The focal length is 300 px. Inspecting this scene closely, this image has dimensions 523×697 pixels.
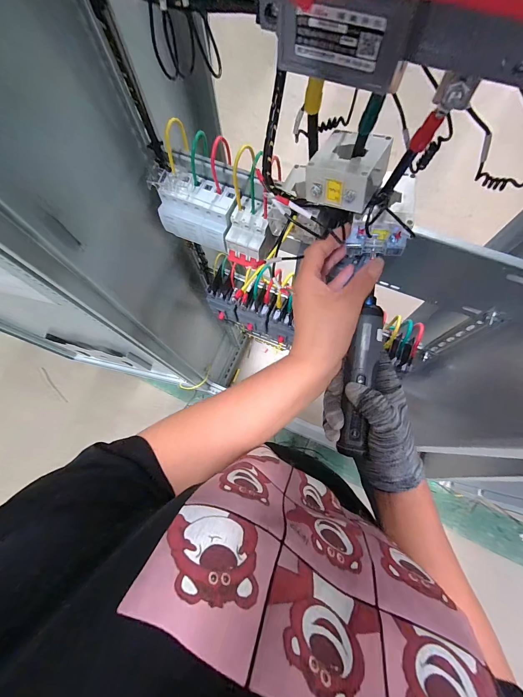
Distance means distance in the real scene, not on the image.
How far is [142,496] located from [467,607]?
313 mm

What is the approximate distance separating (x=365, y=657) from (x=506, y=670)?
0.23 m

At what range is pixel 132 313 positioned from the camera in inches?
22.19

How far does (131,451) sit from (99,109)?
1.419ft

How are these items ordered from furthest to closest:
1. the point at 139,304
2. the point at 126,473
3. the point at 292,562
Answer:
the point at 139,304, the point at 126,473, the point at 292,562

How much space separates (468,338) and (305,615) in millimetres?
545

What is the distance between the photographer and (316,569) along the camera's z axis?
0.19 metres

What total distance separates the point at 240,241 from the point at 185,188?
105 millimetres

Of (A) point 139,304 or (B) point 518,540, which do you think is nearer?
(A) point 139,304

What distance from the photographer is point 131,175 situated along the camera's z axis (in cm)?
47.3

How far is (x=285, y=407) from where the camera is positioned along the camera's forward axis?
28.7cm

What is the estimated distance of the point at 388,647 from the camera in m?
0.16

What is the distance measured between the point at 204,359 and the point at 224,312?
1.264 ft

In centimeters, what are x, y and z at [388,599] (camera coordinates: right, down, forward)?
(7.9, 15.7, 18.9)

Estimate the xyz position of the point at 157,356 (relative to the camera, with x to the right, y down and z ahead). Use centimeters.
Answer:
(-25.0, 1.9, 72.2)

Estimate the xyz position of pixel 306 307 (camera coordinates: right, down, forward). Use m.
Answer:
(0.043, -0.039, 0.289)

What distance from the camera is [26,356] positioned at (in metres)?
1.34

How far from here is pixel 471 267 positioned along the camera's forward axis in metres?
0.64

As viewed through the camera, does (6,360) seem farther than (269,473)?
Yes

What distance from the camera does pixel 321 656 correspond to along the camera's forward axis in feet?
0.49

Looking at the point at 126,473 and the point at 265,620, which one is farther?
the point at 126,473

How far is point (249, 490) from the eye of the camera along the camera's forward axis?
21.8cm

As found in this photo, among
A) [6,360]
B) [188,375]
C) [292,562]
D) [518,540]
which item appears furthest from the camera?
[6,360]
